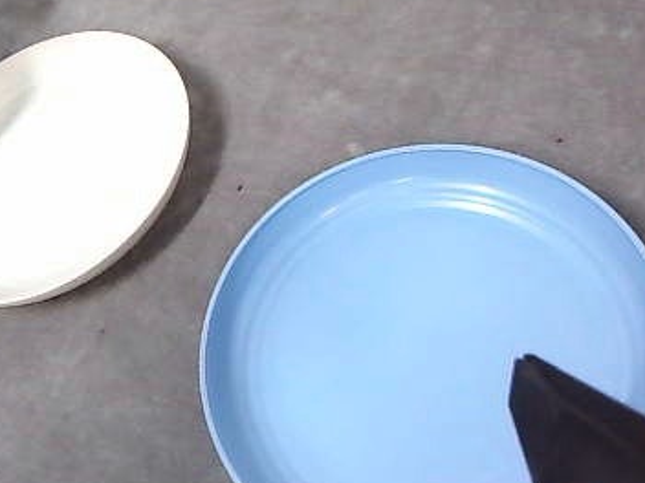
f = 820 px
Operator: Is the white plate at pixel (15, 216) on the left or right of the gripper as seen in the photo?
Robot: left
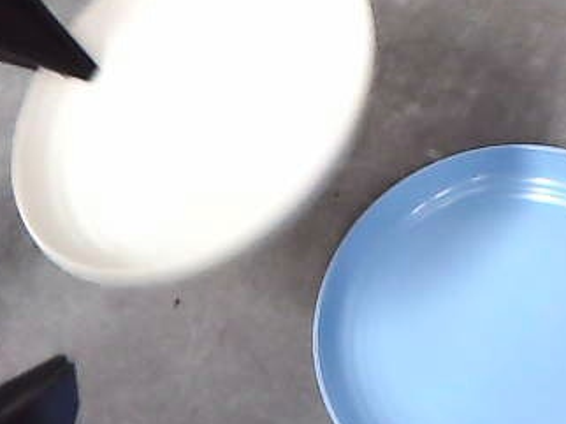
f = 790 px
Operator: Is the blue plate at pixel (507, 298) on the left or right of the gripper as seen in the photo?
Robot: right
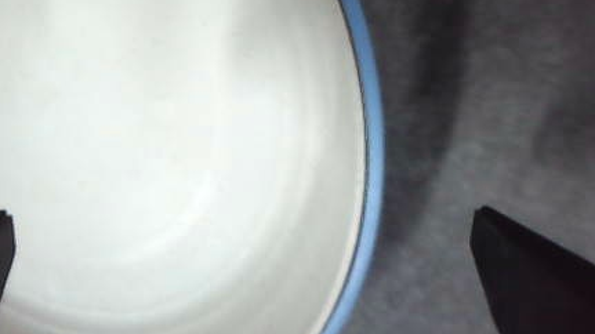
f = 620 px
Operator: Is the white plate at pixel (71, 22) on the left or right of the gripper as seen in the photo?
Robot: left
